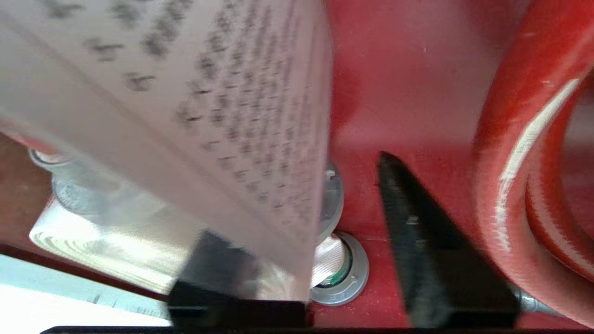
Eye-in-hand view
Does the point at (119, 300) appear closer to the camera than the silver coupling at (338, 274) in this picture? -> Yep.
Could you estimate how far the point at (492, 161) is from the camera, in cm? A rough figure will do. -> 10 centimeters.
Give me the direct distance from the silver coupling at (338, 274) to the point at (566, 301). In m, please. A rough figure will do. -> 0.28 meters.
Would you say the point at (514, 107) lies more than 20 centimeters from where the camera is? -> Nope.
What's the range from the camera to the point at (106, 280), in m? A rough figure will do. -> 0.33 meters.
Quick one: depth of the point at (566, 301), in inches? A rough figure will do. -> 7 inches.
